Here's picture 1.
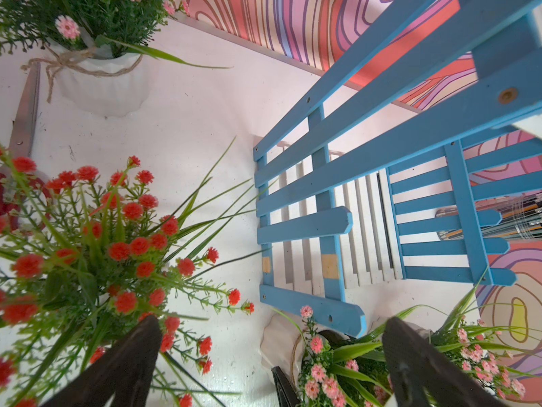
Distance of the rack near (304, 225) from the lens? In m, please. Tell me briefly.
0.222 m.
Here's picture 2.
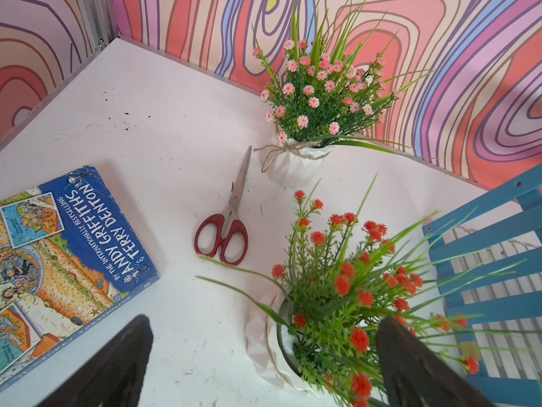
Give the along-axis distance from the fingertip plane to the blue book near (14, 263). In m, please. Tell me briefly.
0.099 m from the fingertips.
